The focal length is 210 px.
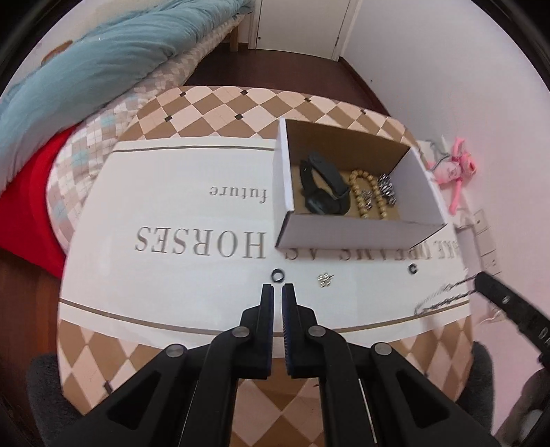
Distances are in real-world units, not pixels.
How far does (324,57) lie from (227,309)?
8.084 feet

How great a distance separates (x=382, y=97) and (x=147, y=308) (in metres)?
1.67

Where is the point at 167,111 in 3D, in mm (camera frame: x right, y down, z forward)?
(-189, -198, 303)

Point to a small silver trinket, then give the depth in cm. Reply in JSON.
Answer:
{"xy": [325, 278], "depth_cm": 20.7}

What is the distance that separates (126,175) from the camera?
0.765 ft

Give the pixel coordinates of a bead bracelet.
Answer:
(360, 196)

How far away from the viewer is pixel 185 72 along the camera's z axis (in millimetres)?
455

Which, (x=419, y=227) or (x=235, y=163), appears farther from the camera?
(x=235, y=163)

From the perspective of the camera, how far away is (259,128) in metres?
0.30

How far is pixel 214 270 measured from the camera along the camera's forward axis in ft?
0.64

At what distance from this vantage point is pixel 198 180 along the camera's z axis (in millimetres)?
242

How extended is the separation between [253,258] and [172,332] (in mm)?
108

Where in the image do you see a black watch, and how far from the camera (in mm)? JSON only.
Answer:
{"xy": [322, 189], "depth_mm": 246}

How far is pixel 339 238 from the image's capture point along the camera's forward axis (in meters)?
0.20

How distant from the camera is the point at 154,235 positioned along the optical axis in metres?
0.20

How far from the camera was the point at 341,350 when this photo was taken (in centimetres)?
6.0

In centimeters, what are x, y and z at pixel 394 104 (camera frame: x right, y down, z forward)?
(76.9, -78.8, 107.1)

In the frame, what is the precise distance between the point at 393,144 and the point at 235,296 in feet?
0.85

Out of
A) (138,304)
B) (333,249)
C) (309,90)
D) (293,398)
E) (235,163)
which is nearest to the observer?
(293,398)

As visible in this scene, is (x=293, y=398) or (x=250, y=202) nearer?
(x=293, y=398)

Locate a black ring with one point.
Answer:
[278, 275]

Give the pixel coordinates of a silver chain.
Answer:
(444, 294)

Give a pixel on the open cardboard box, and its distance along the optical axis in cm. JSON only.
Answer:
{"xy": [343, 235], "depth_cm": 19.1}
